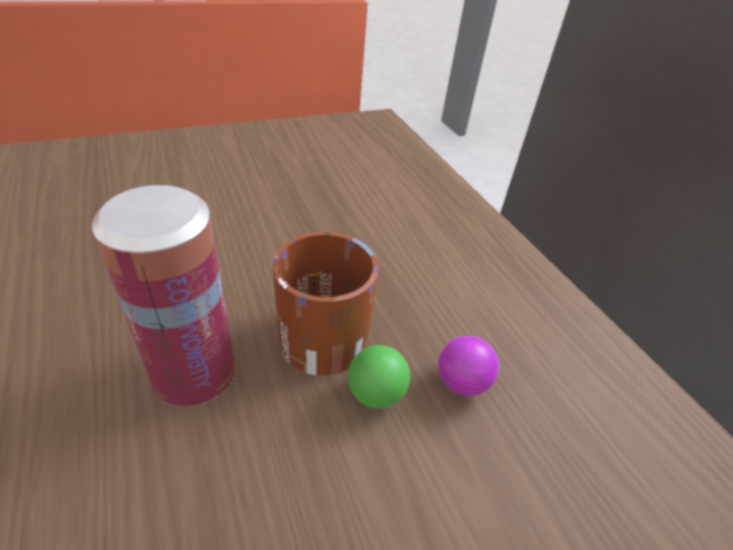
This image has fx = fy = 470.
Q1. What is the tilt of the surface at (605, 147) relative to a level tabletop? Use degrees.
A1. 90

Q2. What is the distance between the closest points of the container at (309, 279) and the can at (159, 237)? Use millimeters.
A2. 32

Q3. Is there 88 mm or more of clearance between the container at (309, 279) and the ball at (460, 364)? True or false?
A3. False.

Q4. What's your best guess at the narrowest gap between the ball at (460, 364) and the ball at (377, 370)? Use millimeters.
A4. 22

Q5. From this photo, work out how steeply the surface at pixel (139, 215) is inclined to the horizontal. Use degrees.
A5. 0

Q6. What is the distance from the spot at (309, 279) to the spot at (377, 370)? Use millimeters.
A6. 94

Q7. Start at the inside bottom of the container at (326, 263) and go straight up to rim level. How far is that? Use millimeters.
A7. 72

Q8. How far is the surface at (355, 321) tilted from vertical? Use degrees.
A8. 1

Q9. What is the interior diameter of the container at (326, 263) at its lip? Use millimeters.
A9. 60

